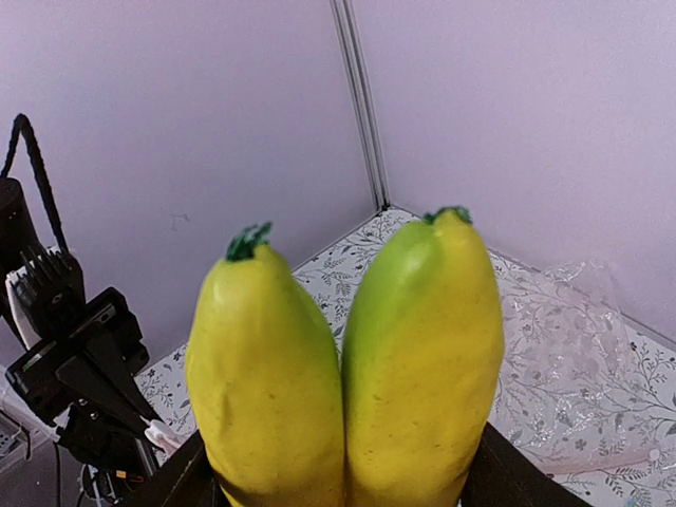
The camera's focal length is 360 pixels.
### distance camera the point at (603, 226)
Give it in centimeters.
Estimated at 45.5 centimeters.

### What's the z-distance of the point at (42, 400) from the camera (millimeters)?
About 151 millimeters from the camera.

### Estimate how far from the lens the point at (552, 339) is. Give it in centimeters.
The point at (552, 339) sits about 48.4 centimeters away.

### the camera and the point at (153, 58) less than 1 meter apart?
yes

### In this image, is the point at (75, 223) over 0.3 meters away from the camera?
yes

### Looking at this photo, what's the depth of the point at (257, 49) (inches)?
Around 22.5 inches.

